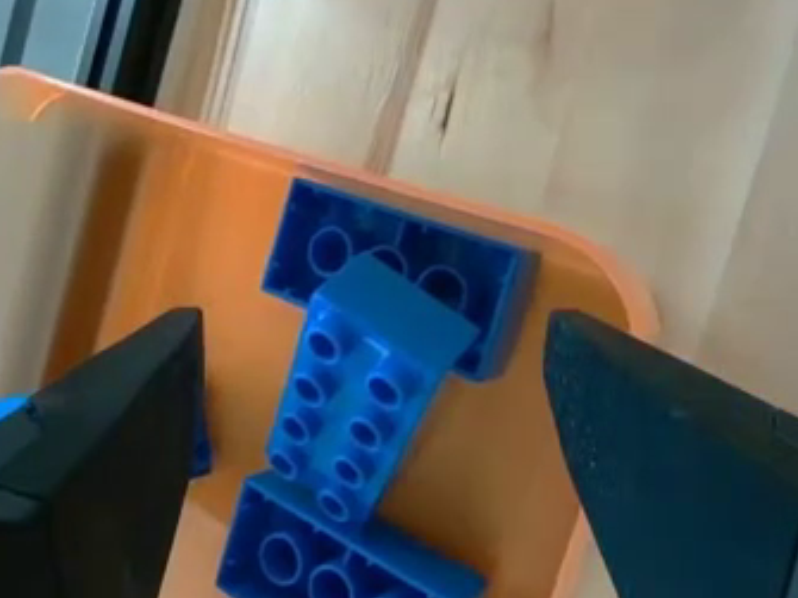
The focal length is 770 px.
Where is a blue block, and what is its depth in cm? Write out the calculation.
Position in the image: (384, 341)
Edge pixels: (296, 354), (414, 425)
Size in the image = √((414 − 296)² + (425 − 354)²) = 138 px
Actual size ≈ 3.1 cm
Depth = focal length × actual size / size in the image = 770 × 3.1 / 138 = 17.3 cm
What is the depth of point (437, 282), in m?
0.18
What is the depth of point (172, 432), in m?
0.09
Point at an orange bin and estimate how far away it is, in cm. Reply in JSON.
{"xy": [113, 203], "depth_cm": 26.2}
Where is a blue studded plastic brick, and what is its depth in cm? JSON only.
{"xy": [472, 270], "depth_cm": 18.2}
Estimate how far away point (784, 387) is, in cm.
16.5
